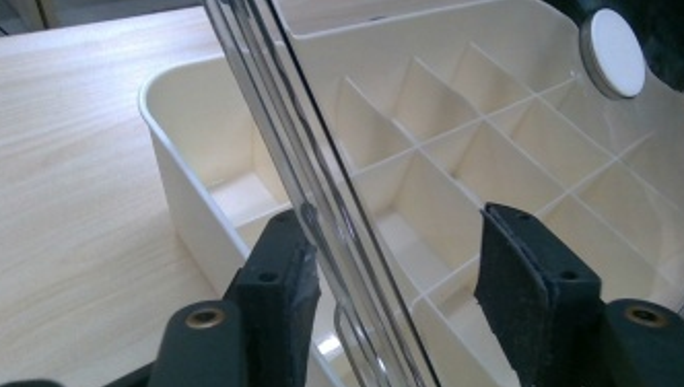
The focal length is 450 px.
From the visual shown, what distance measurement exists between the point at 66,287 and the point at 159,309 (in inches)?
1.62

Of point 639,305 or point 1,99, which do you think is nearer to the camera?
point 639,305

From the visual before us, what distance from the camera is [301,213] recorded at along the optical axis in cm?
8.1

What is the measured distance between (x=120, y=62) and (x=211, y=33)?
7.2 centimetres

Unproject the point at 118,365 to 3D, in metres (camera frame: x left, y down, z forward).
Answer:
(0.091, 0.070, 0.182)

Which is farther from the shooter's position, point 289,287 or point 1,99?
point 1,99

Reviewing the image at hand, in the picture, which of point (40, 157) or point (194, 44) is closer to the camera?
point (40, 157)

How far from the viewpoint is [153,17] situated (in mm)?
340

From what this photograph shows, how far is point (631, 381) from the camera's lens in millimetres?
55

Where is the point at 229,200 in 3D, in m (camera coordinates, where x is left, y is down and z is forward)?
(0.060, 0.004, 0.243)

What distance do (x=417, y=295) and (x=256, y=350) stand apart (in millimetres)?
112

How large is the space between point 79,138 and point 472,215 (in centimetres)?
21.6

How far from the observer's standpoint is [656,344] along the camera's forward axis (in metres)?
0.059

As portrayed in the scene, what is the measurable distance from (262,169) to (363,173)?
62 millimetres

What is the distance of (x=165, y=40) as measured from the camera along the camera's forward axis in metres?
0.326

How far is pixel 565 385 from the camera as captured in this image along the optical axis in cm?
7.4

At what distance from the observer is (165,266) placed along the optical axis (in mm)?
214

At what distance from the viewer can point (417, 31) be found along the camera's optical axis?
273 millimetres

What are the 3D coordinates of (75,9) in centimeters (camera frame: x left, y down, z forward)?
(82.0, -56.6, 141.9)

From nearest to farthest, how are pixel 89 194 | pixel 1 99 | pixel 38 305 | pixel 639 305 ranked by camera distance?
pixel 639 305, pixel 38 305, pixel 89 194, pixel 1 99

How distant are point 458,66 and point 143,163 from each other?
217 millimetres

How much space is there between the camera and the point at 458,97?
0.269 metres

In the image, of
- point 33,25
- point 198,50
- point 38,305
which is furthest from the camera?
point 33,25
